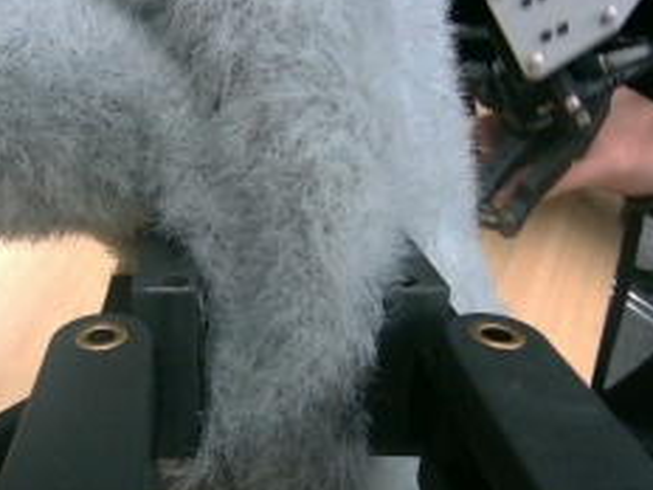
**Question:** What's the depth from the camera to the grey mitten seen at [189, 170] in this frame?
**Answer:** around 0.088 metres

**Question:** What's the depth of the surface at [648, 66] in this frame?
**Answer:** around 0.318 metres

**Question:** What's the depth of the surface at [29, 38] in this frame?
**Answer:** around 0.080 metres

